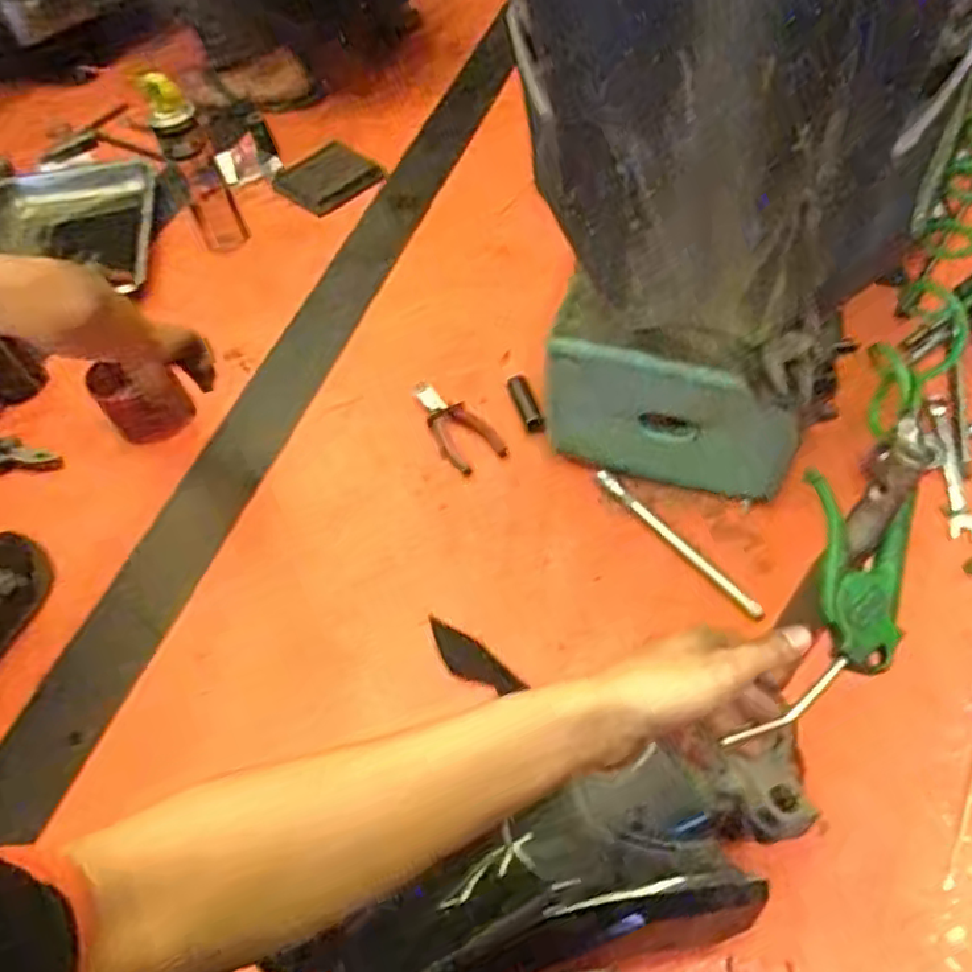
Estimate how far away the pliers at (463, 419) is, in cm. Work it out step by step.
Edges: (427, 384), (502, 459)
True size across the view ≈ 12.9 cm
Apparent size = √((502 − 427)² + (459 − 384)²) = 106 px
Focal length ≈ 840 px
Distance from the camera = focal length × true size ÷ apparent size = 840 × 12.9 ÷ 106 = 102.2 cm
